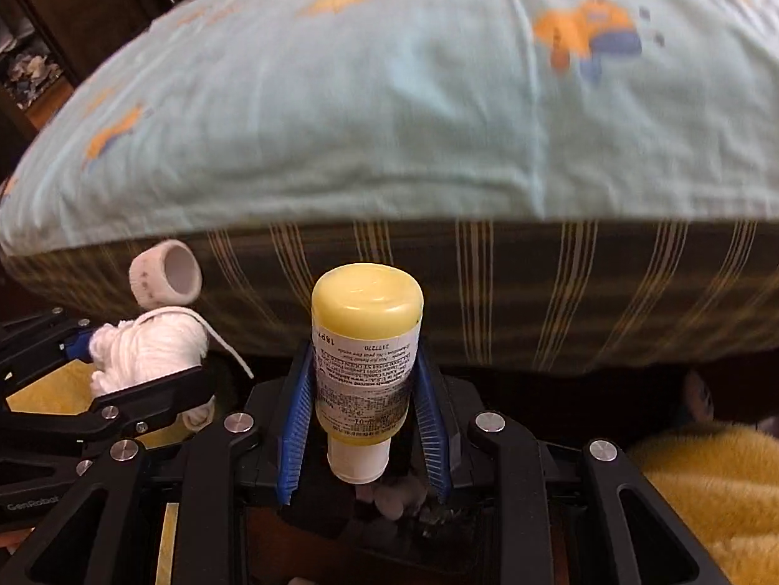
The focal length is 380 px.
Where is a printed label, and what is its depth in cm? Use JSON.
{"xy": [361, 377], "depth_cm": 9.8}
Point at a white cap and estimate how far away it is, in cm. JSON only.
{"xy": [354, 464], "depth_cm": 11.6}
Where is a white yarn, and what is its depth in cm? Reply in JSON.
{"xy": [164, 341], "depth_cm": 15.0}
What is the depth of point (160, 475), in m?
0.063
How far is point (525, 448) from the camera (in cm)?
6.6
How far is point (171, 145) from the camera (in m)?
0.178
